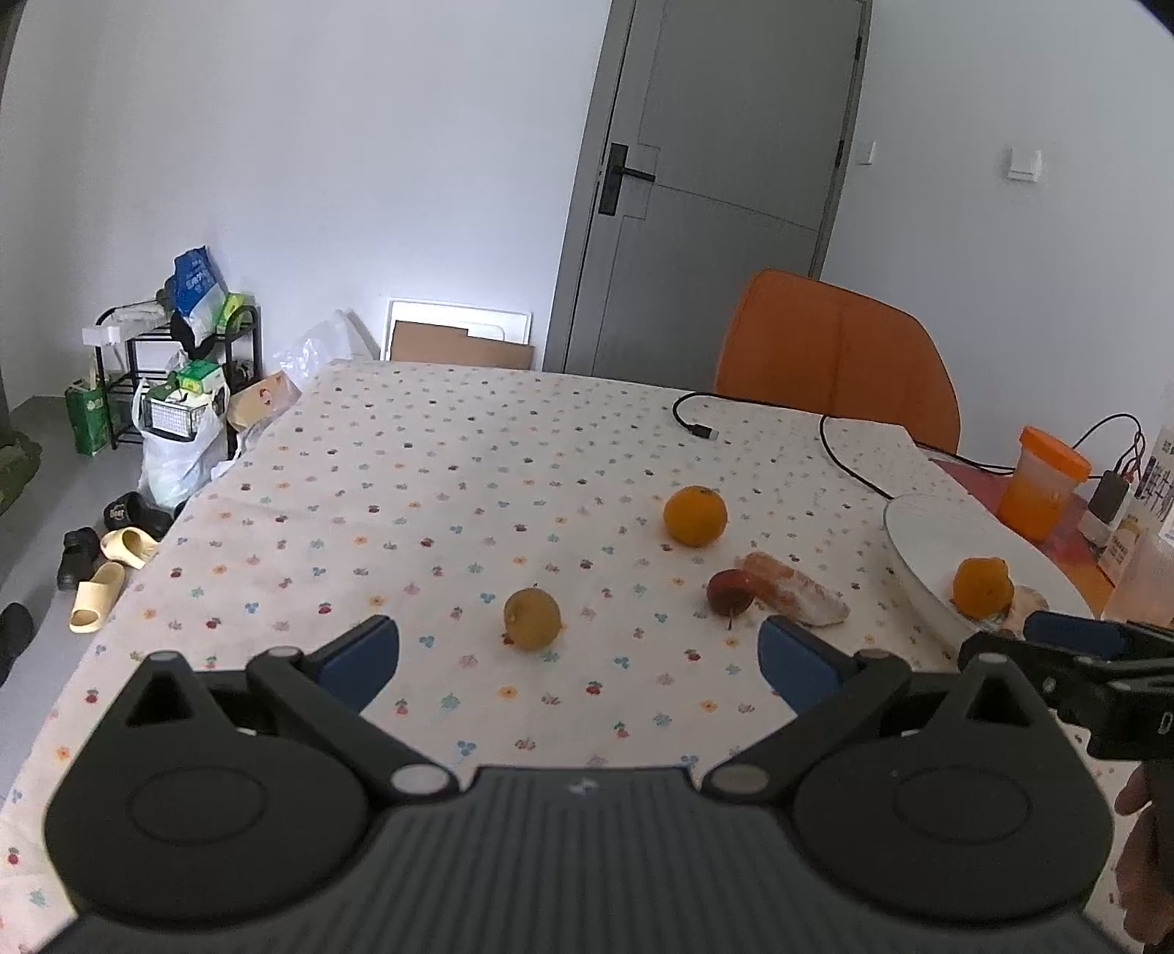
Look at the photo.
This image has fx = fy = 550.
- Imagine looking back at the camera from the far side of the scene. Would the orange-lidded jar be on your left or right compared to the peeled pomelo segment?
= left
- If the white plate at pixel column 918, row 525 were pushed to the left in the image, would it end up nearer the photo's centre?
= yes
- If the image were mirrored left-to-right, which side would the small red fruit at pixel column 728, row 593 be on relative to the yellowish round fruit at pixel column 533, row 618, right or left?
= left
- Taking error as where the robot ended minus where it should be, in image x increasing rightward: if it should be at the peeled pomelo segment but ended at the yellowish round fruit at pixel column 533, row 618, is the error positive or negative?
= negative
